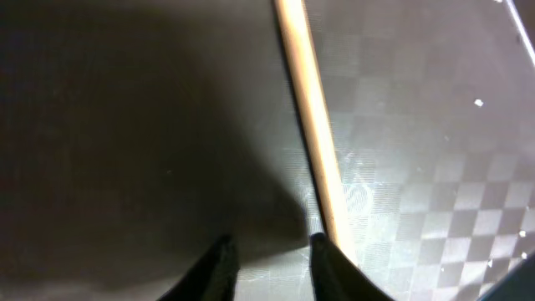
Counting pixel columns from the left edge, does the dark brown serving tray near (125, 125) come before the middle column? yes
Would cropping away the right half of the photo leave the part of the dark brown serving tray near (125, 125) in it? yes
